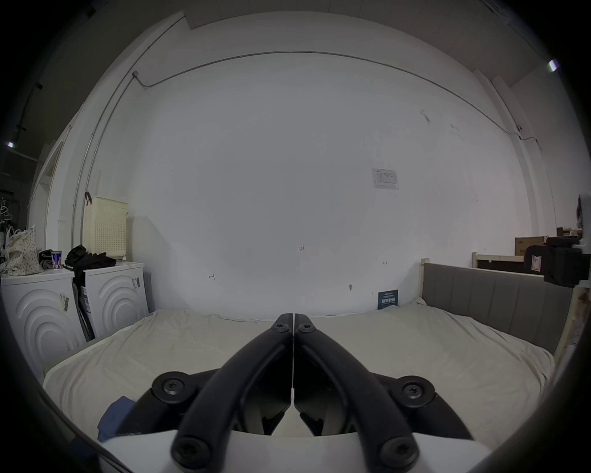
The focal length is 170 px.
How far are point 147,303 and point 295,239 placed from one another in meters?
1.44

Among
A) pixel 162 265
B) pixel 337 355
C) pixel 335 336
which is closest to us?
pixel 337 355

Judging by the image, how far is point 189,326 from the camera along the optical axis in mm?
818

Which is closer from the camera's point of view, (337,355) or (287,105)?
(337,355)

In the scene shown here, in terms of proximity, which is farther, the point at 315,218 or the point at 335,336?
the point at 315,218

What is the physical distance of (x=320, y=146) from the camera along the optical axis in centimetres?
121.3

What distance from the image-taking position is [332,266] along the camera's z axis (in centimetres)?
117.7

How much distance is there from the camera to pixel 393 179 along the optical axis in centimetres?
121.7

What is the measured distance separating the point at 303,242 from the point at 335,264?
269 millimetres

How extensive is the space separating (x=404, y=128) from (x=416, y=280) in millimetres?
1384

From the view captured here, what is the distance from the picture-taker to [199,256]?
1164mm

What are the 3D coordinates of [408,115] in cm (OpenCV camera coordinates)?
(114.9, -125.0, 125.5)

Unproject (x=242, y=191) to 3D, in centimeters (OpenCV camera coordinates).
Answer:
(-38.4, -32.8, 118.9)

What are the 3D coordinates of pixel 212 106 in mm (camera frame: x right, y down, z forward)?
(-771, -1212, 1208)

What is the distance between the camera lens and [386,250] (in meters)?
1.19

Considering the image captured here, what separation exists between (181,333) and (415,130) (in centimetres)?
242.8

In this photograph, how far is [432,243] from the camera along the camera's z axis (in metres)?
1.20

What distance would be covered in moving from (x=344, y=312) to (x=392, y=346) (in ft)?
1.81

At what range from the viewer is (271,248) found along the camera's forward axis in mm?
1176

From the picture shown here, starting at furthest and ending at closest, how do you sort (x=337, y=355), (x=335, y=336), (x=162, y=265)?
(x=162, y=265)
(x=335, y=336)
(x=337, y=355)

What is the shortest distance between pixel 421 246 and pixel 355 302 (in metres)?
0.72

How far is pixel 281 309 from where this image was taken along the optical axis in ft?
3.78

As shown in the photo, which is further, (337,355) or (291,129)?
(291,129)
